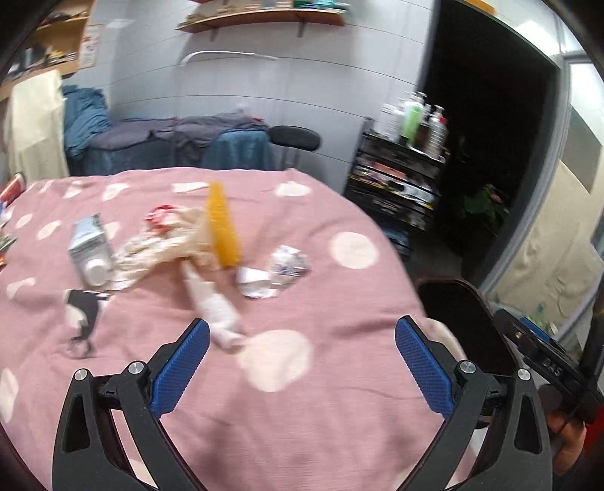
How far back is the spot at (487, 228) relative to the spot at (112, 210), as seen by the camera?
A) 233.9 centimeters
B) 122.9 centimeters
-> B
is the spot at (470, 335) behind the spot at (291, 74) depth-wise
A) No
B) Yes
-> A
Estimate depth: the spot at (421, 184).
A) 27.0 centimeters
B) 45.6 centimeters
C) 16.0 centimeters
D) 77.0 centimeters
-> D
